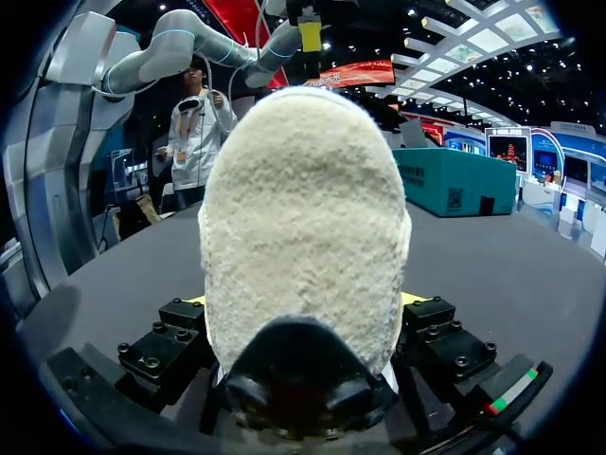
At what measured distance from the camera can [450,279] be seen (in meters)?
0.158

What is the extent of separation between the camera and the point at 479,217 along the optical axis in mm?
328

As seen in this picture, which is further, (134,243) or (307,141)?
(134,243)

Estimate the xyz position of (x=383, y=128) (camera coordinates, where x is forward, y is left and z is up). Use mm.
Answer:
(2381, -1019, 1207)

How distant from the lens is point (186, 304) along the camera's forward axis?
7.4cm

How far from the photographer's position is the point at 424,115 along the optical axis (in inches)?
190.20

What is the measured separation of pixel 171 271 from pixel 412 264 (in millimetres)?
272

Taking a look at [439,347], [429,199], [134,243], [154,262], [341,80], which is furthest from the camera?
[341,80]

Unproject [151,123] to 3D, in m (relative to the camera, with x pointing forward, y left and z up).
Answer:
(2.456, 2.740, 1.665)

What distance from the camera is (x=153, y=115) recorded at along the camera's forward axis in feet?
7.983

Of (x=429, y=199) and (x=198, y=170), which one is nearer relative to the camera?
(x=429, y=199)

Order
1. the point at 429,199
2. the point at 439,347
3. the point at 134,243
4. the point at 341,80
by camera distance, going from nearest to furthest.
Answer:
the point at 439,347
the point at 134,243
the point at 429,199
the point at 341,80

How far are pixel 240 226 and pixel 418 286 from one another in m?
0.171

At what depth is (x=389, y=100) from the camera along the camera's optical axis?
4999 millimetres

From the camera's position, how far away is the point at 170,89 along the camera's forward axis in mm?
2344

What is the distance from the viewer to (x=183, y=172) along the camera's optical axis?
1.125 metres

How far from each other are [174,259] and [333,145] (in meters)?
0.253

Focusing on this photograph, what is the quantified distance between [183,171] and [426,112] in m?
6.555

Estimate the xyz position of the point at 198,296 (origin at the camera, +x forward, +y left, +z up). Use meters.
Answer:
(0.154, 0.099, -0.071)

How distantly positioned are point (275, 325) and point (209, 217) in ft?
0.119

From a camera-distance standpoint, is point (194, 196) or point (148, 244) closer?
point (148, 244)

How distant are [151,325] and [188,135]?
136.5cm

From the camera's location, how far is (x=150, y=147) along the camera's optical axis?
2508 millimetres
